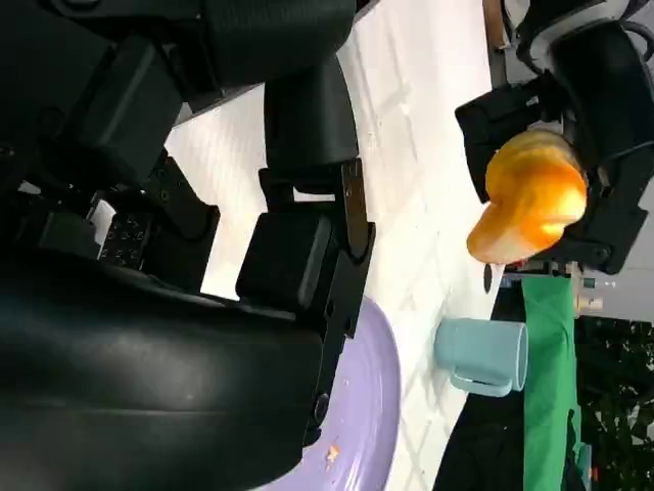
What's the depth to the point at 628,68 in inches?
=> 7.1 inches.
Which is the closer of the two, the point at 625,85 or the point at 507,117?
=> The point at 625,85.
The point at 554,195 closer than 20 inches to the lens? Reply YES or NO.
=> YES.
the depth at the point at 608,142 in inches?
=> 7.1 inches.
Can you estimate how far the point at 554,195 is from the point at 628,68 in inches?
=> 2.9 inches.
